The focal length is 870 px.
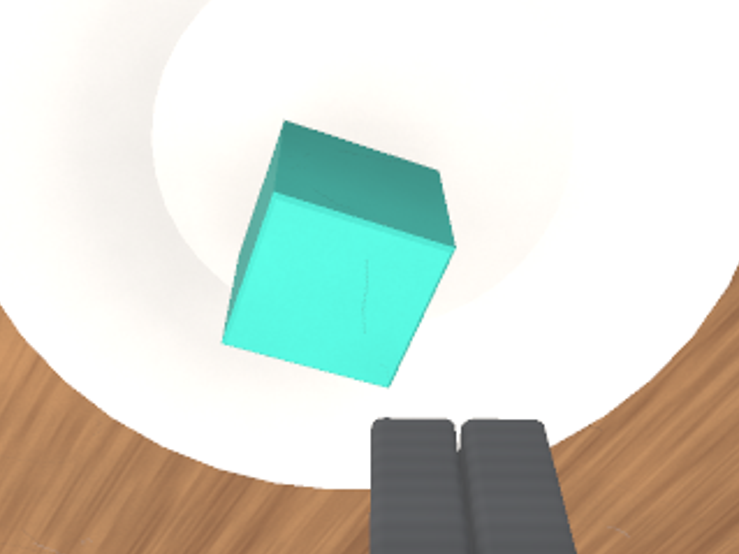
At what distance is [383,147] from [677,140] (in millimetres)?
56

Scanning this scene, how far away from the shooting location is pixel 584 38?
0.160 meters

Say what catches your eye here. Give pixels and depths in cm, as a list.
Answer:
- block [339, 258]: 14.9 cm
- plate [385, 35]: 16.2 cm

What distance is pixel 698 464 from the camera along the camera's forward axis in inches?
9.00

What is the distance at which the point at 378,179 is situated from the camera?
0.531 ft

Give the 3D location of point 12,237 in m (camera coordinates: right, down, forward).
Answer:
(-0.068, -0.008, 0.166)

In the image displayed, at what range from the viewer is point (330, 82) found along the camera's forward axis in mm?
166

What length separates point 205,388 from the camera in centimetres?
19.2

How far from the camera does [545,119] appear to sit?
17.2 cm

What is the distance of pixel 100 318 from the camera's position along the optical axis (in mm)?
180

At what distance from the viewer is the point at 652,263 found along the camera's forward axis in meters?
0.178

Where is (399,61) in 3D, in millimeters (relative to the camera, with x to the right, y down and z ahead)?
(6, -41, 165)
